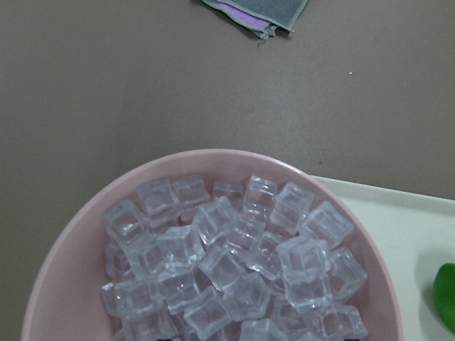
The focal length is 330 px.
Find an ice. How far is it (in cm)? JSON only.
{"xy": [190, 190], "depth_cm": 22.9}
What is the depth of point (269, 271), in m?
0.215
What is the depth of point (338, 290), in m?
0.204
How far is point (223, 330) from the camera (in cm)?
21.0
